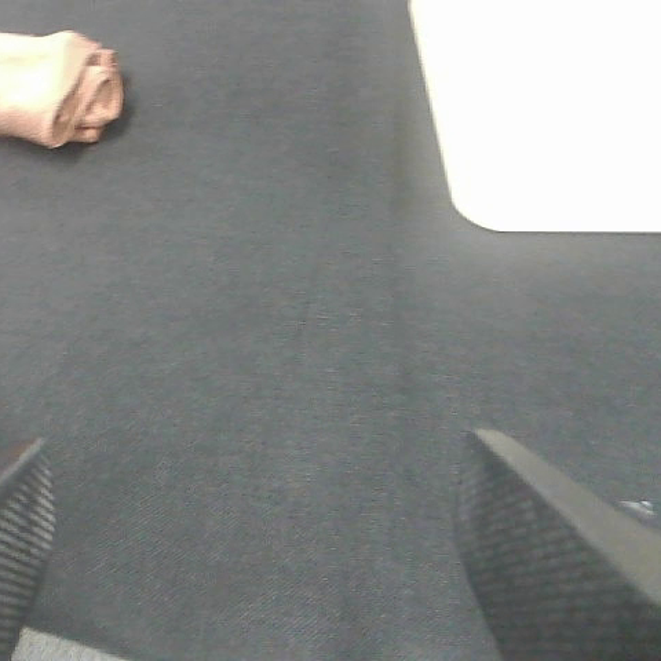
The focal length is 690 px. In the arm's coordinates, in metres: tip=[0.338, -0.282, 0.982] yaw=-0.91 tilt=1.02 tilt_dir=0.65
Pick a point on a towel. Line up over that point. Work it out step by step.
Towel: at (47, 90)
Going straight down, the gripper lands: below the picture
Offset right in the picture ≈ -0.129 m
Offset up in the picture ≈ 0.365 m
Picture right, in the arm's axes = (cos(yaw), sin(yaw)) = (cos(-0.91), sin(-0.91)) = (0.614, -0.790)
Picture up, in the arm's axes = (-sin(yaw), cos(yaw)) = (0.790, 0.614)
Move = offset right × picture right + offset up × picture up = -0.129 × (0.614, -0.790) + 0.365 × (0.790, 0.614) = (0.209, 0.326) m
Target = tip + move = (0.338, -0.282) + (0.209, 0.326) = (0.547, 0.044) m
Length of the move = √(0.209² + 0.326²) = 0.387 m
Lined up before the move (within 0.02 m)? 0.387 ≥ 0.02, so no
